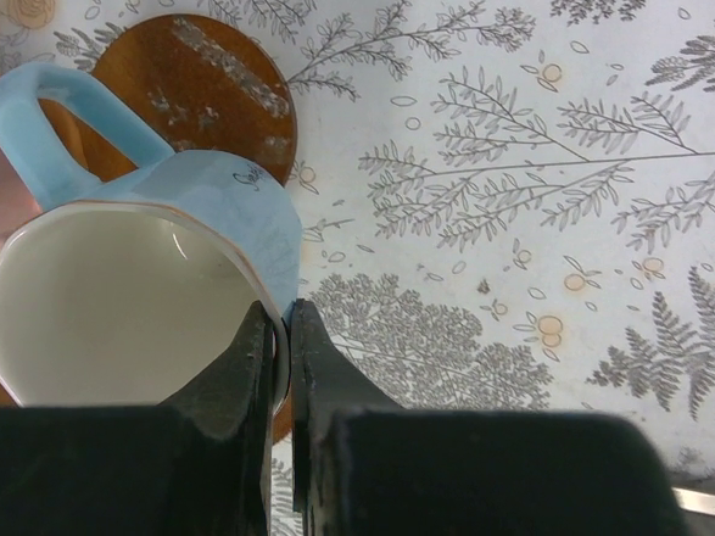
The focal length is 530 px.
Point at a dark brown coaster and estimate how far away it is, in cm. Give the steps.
Pixel: (185, 70)
Endpoints: (137, 25), (291, 166)
Size in the image = sqrt((291 - 137)**2 + (166 - 25)**2) = 209 px
True size ~ 9.8 cm
Distance from the camera = focal length * true size / size in the image = 530 * 9.8 / 209 = 24.9 cm
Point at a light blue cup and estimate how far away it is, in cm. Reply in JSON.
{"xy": [132, 274], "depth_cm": 17.5}
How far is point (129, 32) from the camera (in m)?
0.247
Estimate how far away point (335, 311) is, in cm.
27.5
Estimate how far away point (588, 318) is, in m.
0.251
